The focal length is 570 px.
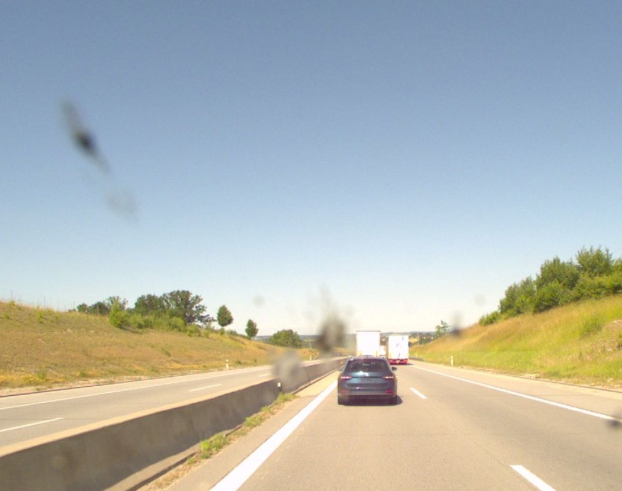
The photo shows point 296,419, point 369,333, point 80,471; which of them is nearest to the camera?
point 80,471

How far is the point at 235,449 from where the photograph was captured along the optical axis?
349 inches

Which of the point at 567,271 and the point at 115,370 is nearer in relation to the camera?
the point at 115,370

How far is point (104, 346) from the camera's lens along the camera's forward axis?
52.1 metres

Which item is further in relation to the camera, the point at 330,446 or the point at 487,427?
the point at 487,427

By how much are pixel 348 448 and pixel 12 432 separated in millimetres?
8793

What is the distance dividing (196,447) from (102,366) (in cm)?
3895

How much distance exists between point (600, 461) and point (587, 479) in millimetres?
1266

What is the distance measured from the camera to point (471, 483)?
6192mm

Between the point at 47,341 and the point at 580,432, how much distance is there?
138 ft

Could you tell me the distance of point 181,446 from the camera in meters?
8.24

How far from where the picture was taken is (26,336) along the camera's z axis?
1673 inches

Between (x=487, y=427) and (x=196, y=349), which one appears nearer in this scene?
(x=487, y=427)

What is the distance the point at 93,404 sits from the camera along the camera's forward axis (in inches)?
795

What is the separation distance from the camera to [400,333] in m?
73.2

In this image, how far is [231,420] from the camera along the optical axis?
11.5 m

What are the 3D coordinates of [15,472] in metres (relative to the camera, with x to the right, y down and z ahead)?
(-2.41, 1.85, 4.67)

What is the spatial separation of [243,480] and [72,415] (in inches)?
478

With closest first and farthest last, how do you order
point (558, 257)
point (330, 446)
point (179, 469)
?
point (179, 469)
point (330, 446)
point (558, 257)

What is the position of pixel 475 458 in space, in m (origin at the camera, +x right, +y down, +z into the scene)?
(2.32, 2.95, 7.54)

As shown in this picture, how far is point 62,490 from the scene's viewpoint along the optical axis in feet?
17.2

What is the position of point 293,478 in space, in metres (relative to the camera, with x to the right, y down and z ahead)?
(-0.22, 2.82, 6.73)

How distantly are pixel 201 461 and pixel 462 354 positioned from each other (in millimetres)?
72106
